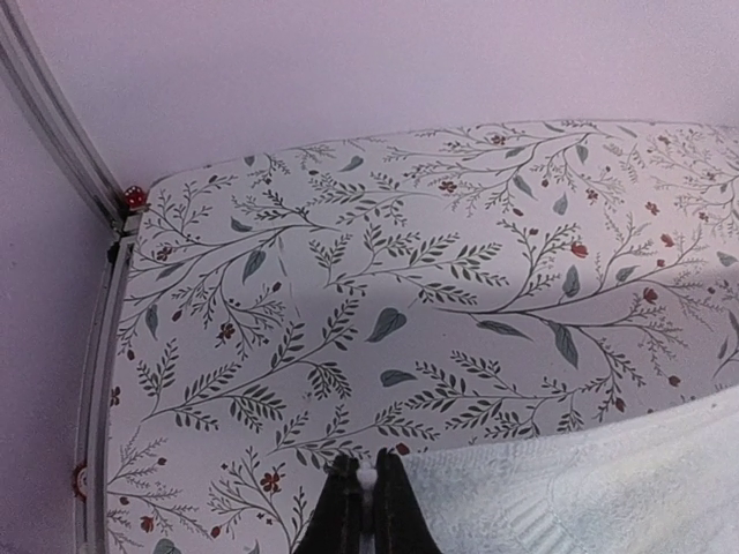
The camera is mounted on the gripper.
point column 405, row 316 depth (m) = 0.274
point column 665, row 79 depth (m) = 0.341
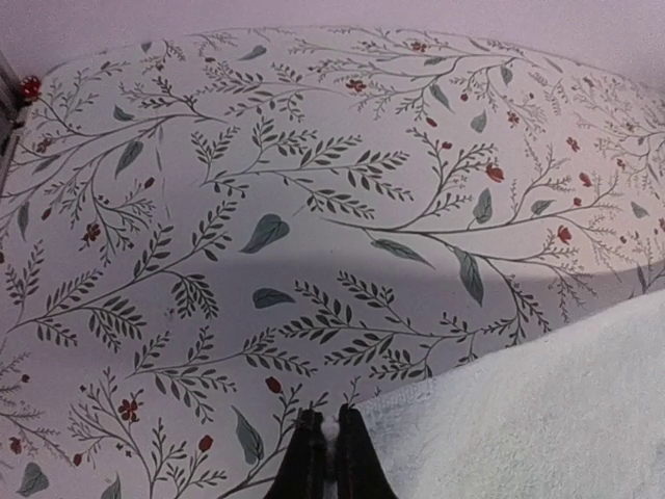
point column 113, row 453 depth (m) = 0.150
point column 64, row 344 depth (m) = 0.168
